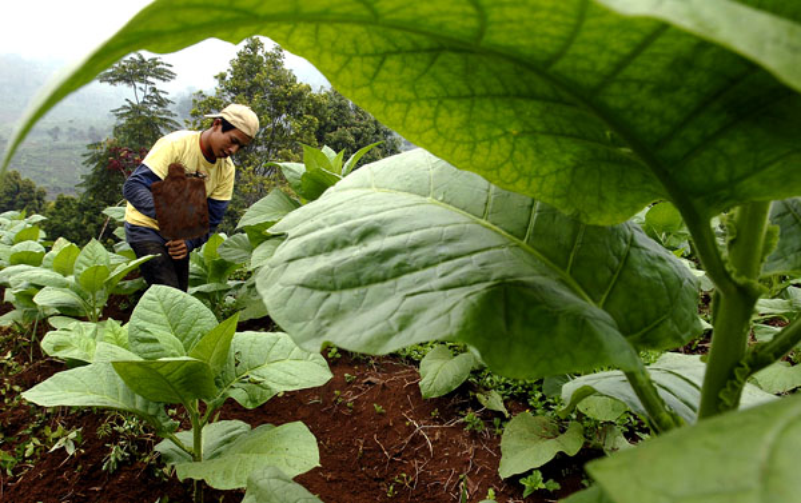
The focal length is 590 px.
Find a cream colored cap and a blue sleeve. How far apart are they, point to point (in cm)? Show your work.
Cream colored cap: at (239, 118), depth: about 329.4 cm
Blue sleeve: at (142, 190), depth: about 320.5 cm
Gap in the image plane: about 65.0 cm
Depth gap = 329.4 - 320.5 = 8.9 cm
Distance = sqrt(gap in the image plane^2 + depth gap^2) = sqrt(65.0^2 + 8.9^2) = 65.6 cm
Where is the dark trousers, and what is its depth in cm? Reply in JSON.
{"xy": [162, 266], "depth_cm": 318.1}
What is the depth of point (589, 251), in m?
1.089
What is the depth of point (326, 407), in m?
2.358
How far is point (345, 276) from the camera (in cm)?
101.4
